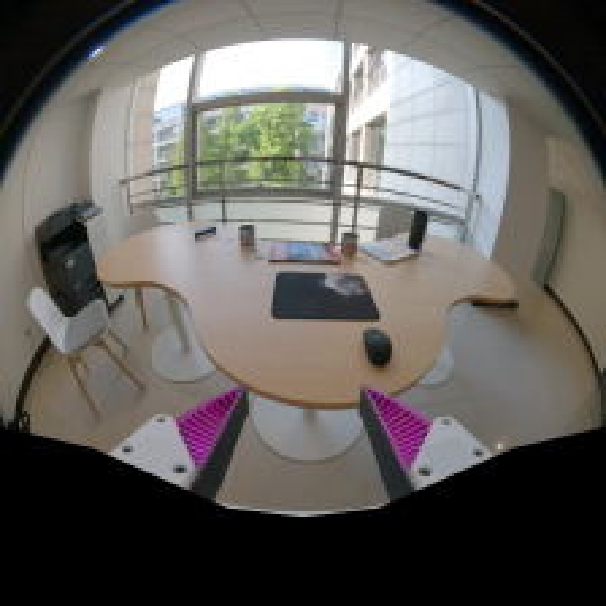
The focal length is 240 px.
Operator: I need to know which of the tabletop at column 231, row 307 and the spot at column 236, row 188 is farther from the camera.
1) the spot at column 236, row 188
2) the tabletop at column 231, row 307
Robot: 1)
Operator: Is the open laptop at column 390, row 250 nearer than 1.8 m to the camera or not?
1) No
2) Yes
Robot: 2)
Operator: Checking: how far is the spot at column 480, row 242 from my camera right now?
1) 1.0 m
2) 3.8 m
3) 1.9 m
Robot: 3)
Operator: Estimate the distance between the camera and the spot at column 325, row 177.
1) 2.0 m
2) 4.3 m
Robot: 1)
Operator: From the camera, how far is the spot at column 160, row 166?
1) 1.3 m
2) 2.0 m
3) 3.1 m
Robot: 2)
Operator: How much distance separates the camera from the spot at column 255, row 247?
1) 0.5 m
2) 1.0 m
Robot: 2)
